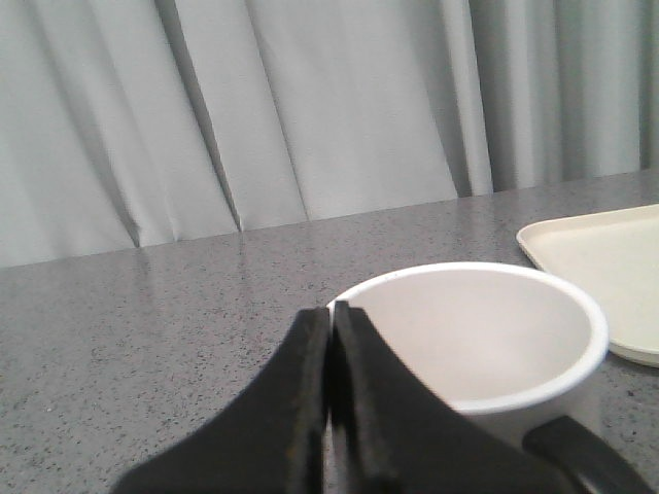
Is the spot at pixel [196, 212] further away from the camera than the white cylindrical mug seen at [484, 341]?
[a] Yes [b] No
[a] Yes
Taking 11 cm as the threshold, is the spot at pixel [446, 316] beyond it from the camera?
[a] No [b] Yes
[b] Yes
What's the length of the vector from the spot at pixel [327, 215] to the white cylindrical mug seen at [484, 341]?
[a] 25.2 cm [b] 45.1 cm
[b] 45.1 cm
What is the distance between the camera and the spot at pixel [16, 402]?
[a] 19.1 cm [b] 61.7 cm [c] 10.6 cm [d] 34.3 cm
[d] 34.3 cm
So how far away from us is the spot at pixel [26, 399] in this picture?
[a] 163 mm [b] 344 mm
[b] 344 mm
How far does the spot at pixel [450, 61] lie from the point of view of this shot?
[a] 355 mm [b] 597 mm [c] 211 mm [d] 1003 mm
[b] 597 mm
